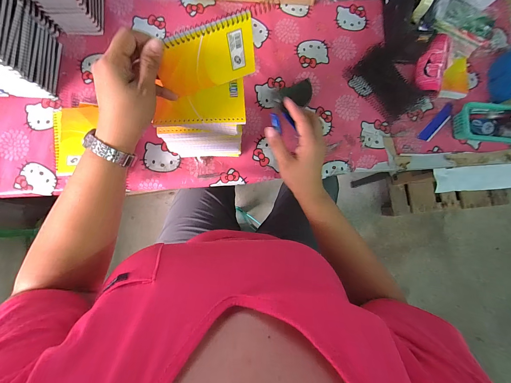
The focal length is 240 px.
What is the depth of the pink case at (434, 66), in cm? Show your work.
Edge pixels: (441, 33), (423, 90)
Real size ≈ 14.7 cm
Apparent size = √((441 − 423)² + (90 − 33)²) = 60 px
Depth = focal length × real size / apparent size = 240 × 14.7 / 60 = 58.8 cm
